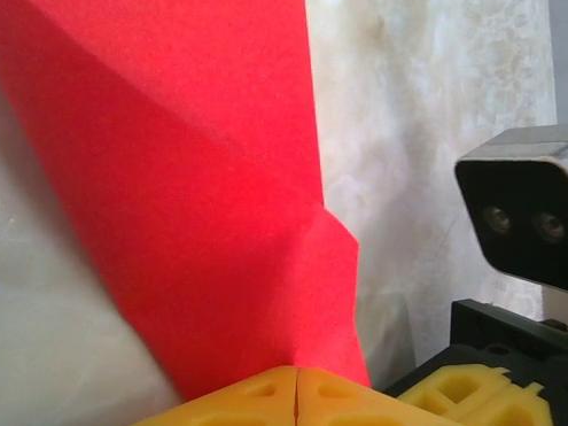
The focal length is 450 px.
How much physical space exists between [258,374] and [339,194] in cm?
6.1

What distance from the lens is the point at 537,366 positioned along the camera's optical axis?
0.365 ft

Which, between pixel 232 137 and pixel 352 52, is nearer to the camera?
pixel 232 137

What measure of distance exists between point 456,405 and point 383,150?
8.1cm

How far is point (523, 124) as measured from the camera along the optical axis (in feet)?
1.078

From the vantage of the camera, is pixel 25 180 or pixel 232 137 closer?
pixel 25 180

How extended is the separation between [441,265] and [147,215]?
0.494ft

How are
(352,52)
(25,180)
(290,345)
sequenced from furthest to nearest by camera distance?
1. (352,52)
2. (290,345)
3. (25,180)

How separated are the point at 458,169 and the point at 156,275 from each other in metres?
0.093

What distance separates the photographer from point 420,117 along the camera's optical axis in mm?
177

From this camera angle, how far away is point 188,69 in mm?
82

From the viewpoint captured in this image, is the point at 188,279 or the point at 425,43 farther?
the point at 425,43

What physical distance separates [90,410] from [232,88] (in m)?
0.063

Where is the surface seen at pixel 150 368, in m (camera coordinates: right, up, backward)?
(-0.024, -0.028, -0.080)

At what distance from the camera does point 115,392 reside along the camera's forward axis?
75 millimetres

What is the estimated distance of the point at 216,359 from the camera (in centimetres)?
8.3

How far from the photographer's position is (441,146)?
0.635ft

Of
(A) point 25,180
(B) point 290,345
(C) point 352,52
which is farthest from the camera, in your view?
(C) point 352,52

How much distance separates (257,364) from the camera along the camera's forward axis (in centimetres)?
8.6

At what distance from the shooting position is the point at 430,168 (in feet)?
0.602

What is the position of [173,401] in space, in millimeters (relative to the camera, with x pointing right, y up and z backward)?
(-21, -35, -84)

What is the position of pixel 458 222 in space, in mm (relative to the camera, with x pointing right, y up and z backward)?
(82, -4, -210)
